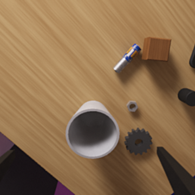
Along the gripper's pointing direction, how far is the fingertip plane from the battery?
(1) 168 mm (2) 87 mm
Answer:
1
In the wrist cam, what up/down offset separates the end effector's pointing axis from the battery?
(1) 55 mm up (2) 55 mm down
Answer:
1
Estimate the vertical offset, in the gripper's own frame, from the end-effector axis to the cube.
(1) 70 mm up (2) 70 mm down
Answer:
1
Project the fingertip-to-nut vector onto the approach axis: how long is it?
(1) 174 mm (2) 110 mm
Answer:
1
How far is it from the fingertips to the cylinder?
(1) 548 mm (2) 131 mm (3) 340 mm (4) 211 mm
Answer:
4
